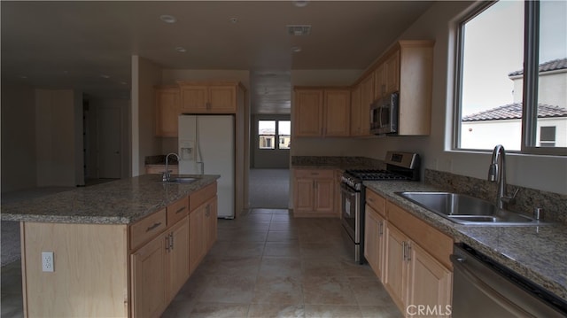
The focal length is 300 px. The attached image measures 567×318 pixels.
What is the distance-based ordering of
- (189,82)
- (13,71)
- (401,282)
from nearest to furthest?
(401,282) → (189,82) → (13,71)

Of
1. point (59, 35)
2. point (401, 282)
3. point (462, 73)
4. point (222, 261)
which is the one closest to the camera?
point (401, 282)

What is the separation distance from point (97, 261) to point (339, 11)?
117 inches

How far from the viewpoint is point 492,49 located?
222 centimetres

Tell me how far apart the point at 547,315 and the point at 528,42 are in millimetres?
1684

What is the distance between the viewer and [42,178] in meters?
7.76

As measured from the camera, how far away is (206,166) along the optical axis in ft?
16.1

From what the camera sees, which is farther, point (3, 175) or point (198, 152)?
point (3, 175)

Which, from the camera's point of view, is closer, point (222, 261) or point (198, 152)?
point (222, 261)

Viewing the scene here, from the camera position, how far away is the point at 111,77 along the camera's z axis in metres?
6.23

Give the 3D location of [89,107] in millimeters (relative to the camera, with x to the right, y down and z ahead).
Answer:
(-5926, -1566, 9016)

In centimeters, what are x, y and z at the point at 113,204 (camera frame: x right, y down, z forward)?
(-107, 28, 186)

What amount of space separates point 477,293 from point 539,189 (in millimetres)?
821

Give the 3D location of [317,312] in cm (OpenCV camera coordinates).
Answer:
(26, 118, 227)

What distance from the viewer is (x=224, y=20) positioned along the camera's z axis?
130 inches

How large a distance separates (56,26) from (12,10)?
1.46 ft

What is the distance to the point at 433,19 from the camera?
2885 millimetres

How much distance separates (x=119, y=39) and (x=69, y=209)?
3113 mm

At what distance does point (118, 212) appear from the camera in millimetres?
1657

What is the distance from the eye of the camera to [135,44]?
4.16 m

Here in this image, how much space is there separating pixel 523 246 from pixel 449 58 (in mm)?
1973

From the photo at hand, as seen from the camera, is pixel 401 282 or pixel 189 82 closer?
pixel 401 282

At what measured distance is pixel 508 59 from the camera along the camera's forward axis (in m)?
2.04
